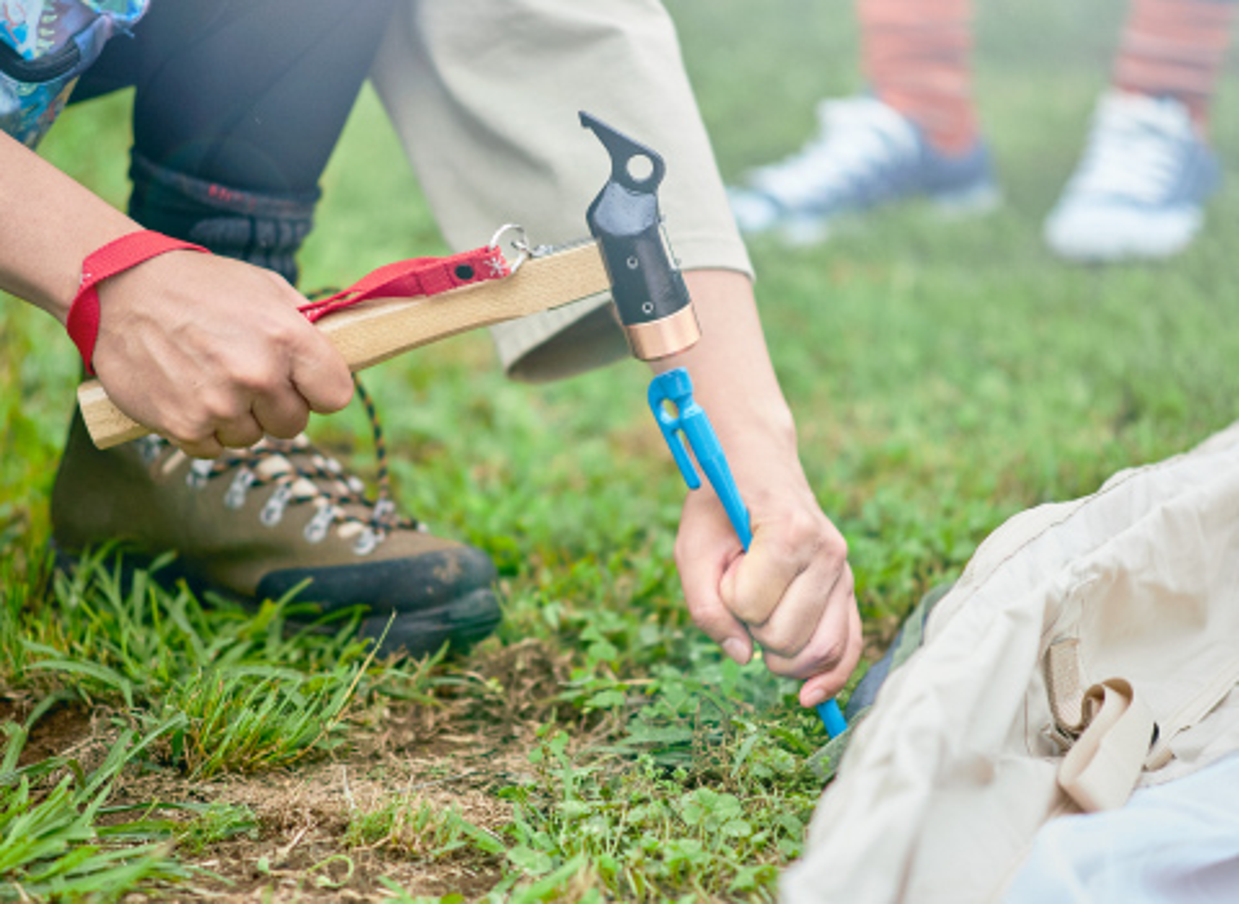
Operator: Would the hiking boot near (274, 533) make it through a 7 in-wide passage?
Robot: Yes
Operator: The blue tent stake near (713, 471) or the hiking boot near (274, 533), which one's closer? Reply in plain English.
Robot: The blue tent stake is in front.
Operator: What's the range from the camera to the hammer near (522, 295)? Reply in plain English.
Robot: Roughly 34 in from the viewpoint.
